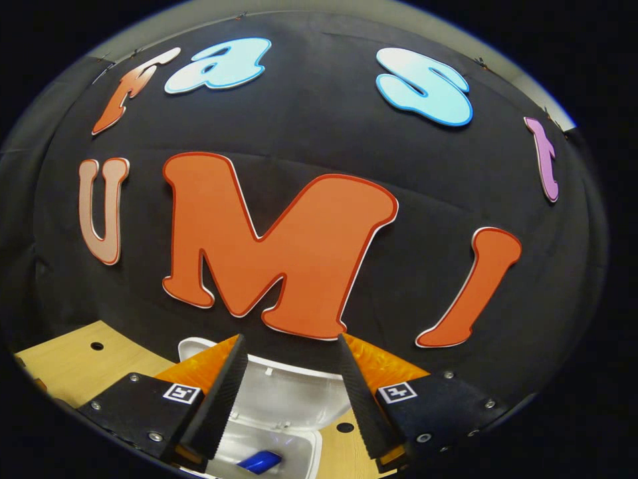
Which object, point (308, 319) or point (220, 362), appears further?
point (308, 319)

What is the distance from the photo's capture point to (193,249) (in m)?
0.277

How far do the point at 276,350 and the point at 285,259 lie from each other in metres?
0.206

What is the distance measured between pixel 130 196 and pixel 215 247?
0.705 feet

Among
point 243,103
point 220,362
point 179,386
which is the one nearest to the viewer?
point 179,386

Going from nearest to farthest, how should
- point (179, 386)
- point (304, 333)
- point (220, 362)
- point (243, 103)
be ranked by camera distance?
point (179, 386)
point (220, 362)
point (243, 103)
point (304, 333)

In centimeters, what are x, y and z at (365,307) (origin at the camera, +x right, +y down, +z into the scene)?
(7.3, 11.6, 30.4)

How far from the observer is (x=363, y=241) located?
0.890ft

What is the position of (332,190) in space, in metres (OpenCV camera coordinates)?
(0.018, -0.068, 0.258)

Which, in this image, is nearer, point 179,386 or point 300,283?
point 179,386

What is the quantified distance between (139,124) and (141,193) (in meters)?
0.168

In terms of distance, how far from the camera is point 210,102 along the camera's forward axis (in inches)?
9.22

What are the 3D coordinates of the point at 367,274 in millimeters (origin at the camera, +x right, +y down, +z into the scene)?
(69, 54, 289)

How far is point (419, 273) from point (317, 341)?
20.5 cm

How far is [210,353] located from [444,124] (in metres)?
0.408

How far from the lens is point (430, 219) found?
0.269m

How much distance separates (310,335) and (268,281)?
0.415 ft

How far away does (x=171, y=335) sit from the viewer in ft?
1.126

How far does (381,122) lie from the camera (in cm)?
24.5

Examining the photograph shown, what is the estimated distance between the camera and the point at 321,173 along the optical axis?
0.255 metres

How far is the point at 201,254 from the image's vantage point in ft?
0.912

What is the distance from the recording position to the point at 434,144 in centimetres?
24.8

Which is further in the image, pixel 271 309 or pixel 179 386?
pixel 271 309
